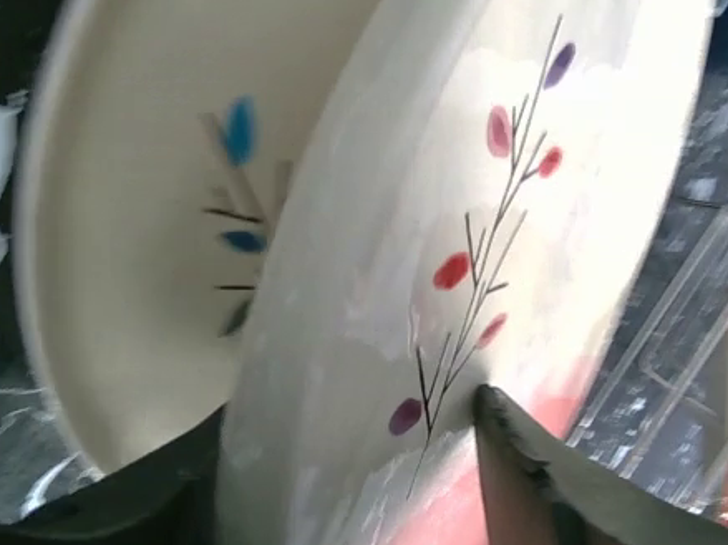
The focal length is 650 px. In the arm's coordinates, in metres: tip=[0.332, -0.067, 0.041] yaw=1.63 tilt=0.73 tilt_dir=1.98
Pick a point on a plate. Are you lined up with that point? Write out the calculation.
Plate: pixel (488, 164)
Spot straight below the gripper: (380, 394)
Gap right in the picture ≈ 0.008 m
Gap up in the picture ≈ 0.061 m
Picture right, in the arm's axes = (cos(yaw), sin(yaw)) = (cos(1.63), sin(1.63)) = (-0.059, 0.998)
Picture up, in the arm's axes = (-sin(yaw), cos(yaw)) = (-0.998, -0.059)
Move = gap right · picture right + gap up · picture up = 0.008 · (-0.059, 0.998) + 0.061 · (-0.998, -0.059) = (-0.061, 0.004) m
Goal = tip + move = (0.332, -0.067) + (-0.061, 0.004) = (0.271, -0.063) m
Length of the move = √((-0.061)² + 0.004²) = 0.061 m
Lined up (within 0.02 m)? 0.061 ≥ 0.02, so no
